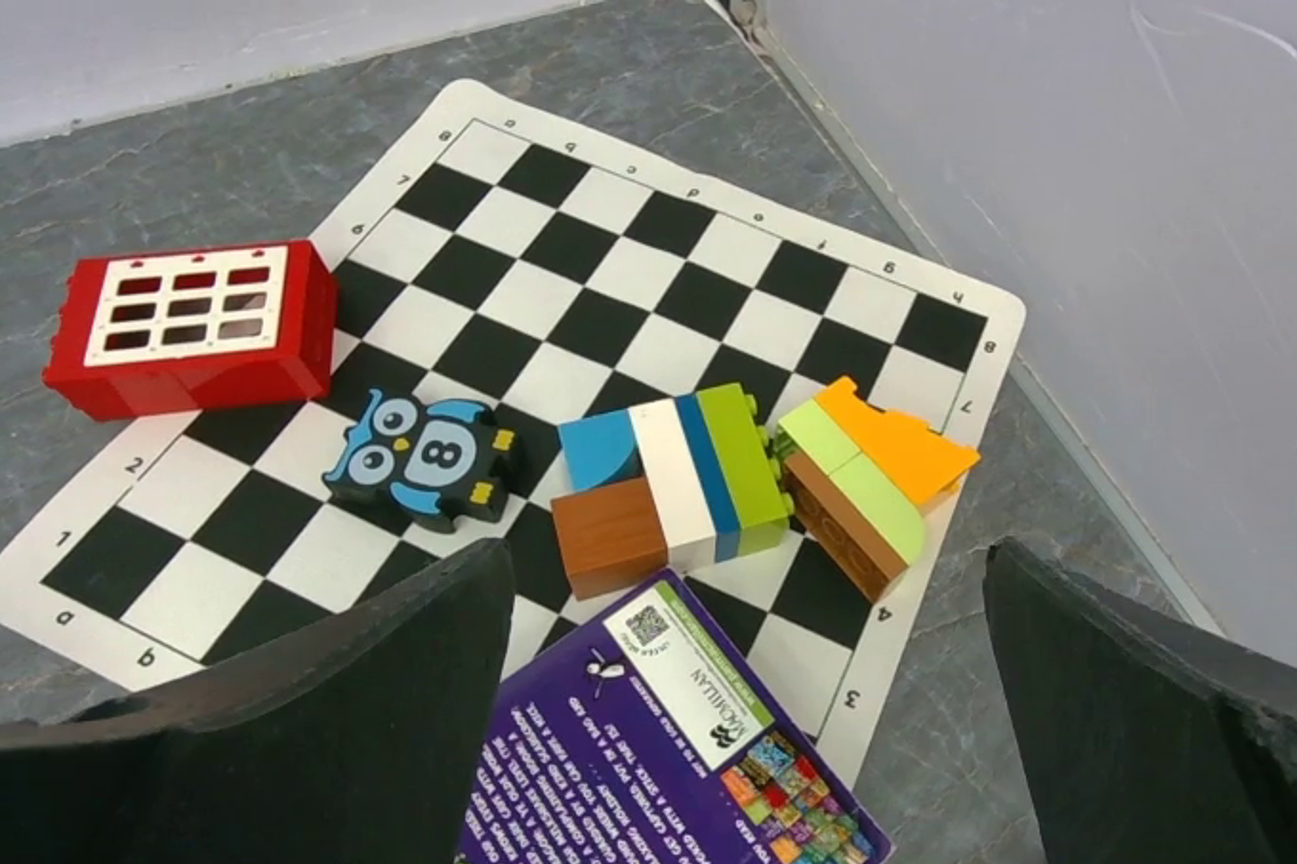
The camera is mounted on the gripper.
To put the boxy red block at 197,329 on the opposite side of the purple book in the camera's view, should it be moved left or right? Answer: right
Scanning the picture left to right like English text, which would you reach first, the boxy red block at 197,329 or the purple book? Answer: the boxy red block
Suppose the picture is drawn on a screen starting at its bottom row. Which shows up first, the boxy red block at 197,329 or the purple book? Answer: the purple book
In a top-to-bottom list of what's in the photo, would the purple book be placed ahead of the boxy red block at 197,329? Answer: no
